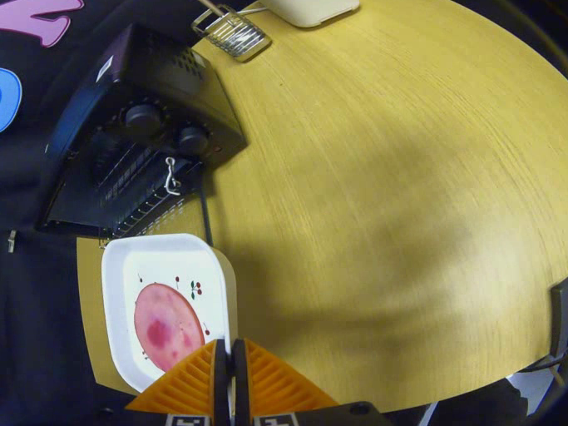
I wonder if the black toaster oven at pixel column 139, row 81 is further away from the camera than the point at column 278, row 391. yes
Give me the depth of the wooden table at pixel column 402, row 196. Tell me briefly. Roughly 23.4 centimetres.
Which one is closer up, the point at column 329, row 346 or the point at column 298, row 81? Tell me briefly. The point at column 329, row 346, it seems.
Could you work out the distance between the point at column 322, row 149 and the point at column 278, row 391? Tell me briefly. Close to 26.2 centimetres.
Need to know the nearer one: the point at column 381, row 223 or the point at column 184, row 416. Tell me briefly. The point at column 184, row 416.
For this image, determine the depth of the point at column 124, row 42. Tell me briefly. The depth is 22.3 centimetres.
What depth does the camera see the point at column 322, row 149 at? Tell me briefly. The depth is 28.9 centimetres.
How far is the black toaster oven at pixel column 139, row 81 from the wooden table at pixel column 402, row 196? Tell me briefly. I get 26.9 centimetres.
